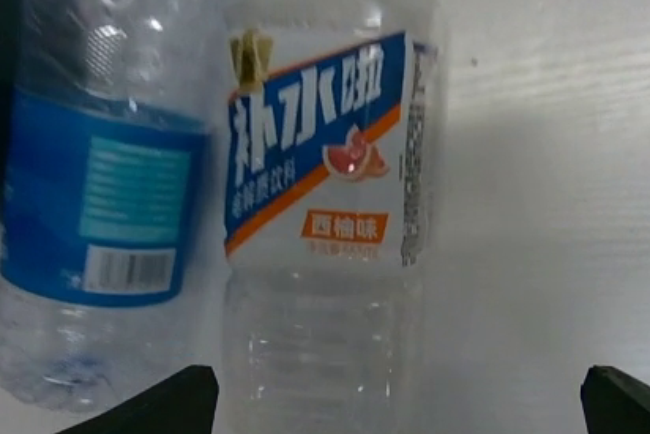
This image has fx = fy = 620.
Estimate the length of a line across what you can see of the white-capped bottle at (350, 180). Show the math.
Actual size ≈ 6.4 cm
Edge pixels: (227, 179), (434, 181)
Size in the image = √((434 - 227)² + (181 - 179)²) = 207 px
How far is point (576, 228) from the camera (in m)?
0.24
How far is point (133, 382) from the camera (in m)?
0.24
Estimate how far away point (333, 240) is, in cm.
18.4
